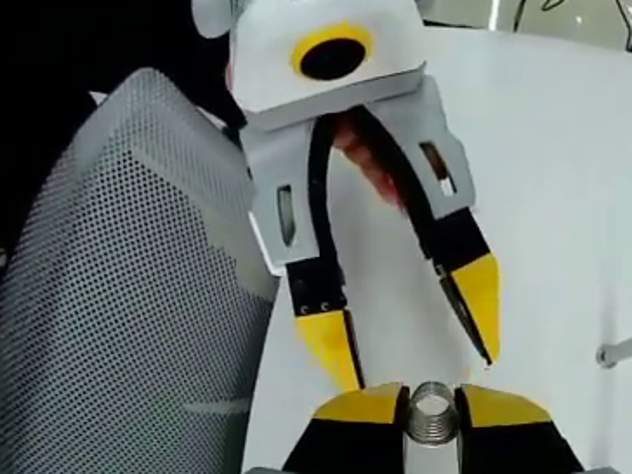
The spot at (337, 233) appears at a camera distance of 28.8 cm.
Measured point to point, the spot at (334, 30) and the spot at (204, 466) are 28.2 cm apart.
Looking through the camera, the spot at (228, 153) is about 26.2 cm away.
From the viewpoint of this photo, the spot at (127, 177) is 20.7 cm away.
Between the spot at (334, 30) and the spot at (511, 94), the object deeper in the scene is the spot at (511, 94).
A string stretched from the spot at (511, 94) to the spot at (337, 233) would measure 22.5 cm.
The range from the camera to the spot at (474, 169) is 28.2 cm.
The depth of the spot at (204, 466) is 23.2 cm.
